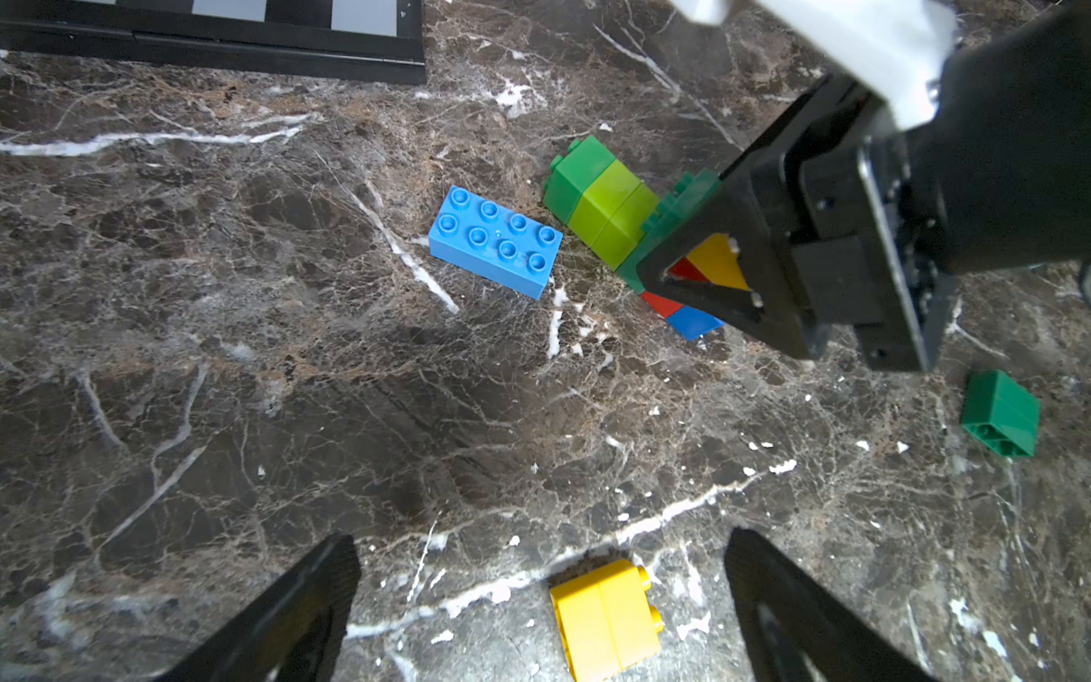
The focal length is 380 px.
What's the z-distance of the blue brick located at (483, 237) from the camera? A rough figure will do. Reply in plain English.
Approximately 19 cm.
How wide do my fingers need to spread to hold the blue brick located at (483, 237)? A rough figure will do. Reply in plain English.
Just about 4 cm.
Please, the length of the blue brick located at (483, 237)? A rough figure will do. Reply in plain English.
I'd guess 6 cm.
